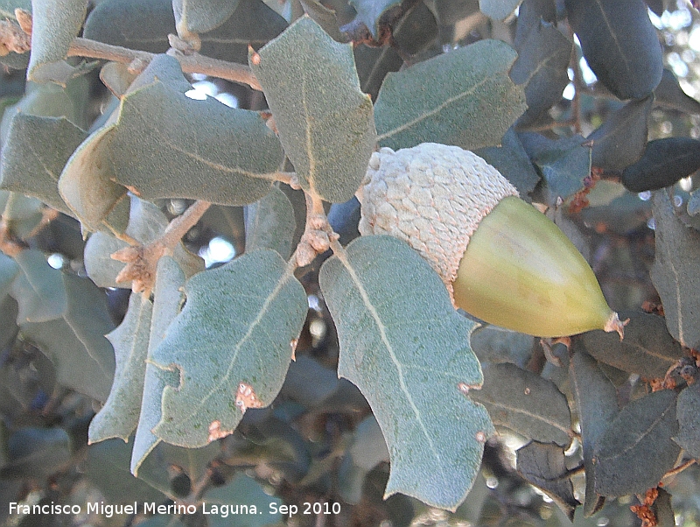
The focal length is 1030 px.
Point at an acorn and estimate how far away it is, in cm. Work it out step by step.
Location: (483, 240)
Opposite edges: (370, 158), (622, 334)
Span in the image = √((622 − 370)² + (334 − 158)²) = 307 px
Actual span ≈ 3.6 cm
Distance = focal length × actual span ÷ span in the image = 1030 × 3.6 ÷ 307 = 12.1 cm
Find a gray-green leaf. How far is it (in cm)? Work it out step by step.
Location: (409, 365)
Opposite edges: (364, 236), (458, 504)
Span in the image = √((458 − 364)² + (504 − 236)²) = 284 px
Actual span ≈ 3.0 cm
Distance = focal length × actual span ÷ span in the image = 1030 × 3.0 ÷ 284 = 10.9 cm
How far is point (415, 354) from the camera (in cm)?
11.0
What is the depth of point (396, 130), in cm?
13.2
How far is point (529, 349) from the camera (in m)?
0.170
